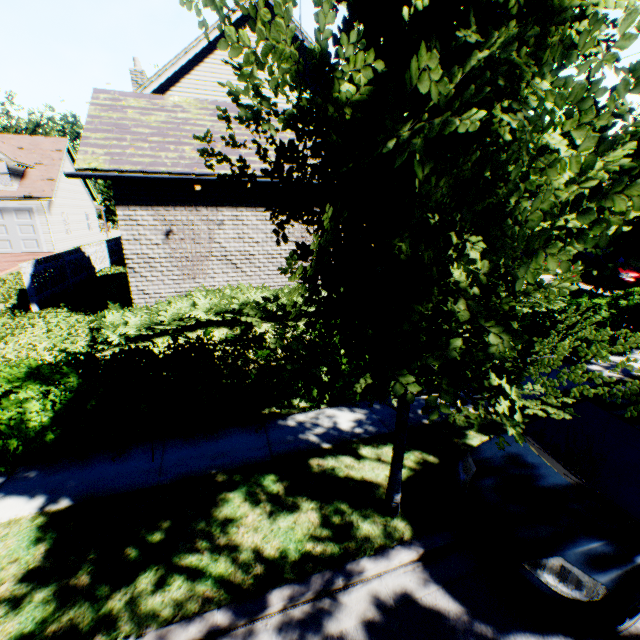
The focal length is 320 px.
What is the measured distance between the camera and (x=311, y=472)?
5.11 m

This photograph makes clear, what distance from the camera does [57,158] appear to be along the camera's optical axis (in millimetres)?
22797

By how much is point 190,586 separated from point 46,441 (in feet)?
11.2

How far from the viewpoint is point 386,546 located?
3.98m

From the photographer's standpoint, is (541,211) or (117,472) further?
(117,472)

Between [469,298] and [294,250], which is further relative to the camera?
[294,250]

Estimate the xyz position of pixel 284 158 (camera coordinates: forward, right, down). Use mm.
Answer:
(2484, -276, -1254)

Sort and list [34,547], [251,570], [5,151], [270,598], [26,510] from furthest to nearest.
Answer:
[5,151] → [26,510] → [34,547] → [251,570] → [270,598]

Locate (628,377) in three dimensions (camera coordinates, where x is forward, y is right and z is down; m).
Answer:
(8.20, 7.90, 1.47)

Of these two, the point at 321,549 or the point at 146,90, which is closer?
the point at 321,549

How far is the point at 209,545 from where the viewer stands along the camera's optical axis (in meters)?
3.98

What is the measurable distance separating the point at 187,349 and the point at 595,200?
5.45 metres

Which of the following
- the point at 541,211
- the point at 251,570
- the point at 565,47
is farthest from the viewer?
the point at 251,570

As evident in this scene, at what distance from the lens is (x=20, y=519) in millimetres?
4301

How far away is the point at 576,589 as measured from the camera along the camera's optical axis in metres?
3.00

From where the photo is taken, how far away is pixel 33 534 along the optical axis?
13.5 feet

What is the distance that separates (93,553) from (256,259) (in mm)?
7018

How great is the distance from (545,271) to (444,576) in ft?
11.8

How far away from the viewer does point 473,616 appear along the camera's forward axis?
339cm

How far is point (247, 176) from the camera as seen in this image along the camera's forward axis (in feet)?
8.27

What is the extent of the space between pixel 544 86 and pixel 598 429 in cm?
414

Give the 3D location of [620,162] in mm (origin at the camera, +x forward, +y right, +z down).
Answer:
(1802, 1692, -887)

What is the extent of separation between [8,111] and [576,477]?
8222 centimetres
